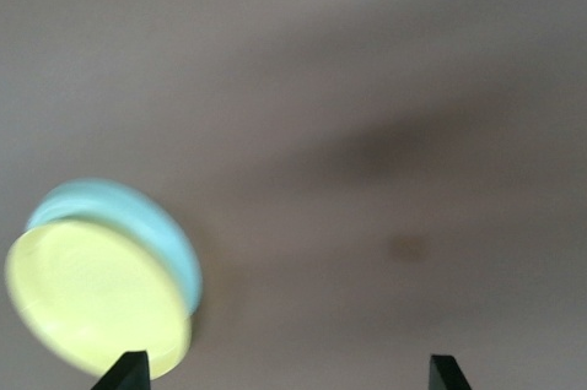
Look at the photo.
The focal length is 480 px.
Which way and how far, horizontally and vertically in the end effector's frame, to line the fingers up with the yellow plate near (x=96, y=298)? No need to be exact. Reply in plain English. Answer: The alignment correction needed for the yellow plate near (x=96, y=298) in the gripper frame is 21 centimetres to the left and 8 centimetres down.
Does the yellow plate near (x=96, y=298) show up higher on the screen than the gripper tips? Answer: Yes.
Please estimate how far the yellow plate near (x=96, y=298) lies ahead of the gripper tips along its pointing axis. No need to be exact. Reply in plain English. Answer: Moving straight along its axis, the tool tip reaches the level of the yellow plate near (x=96, y=298) after 29 centimetres.
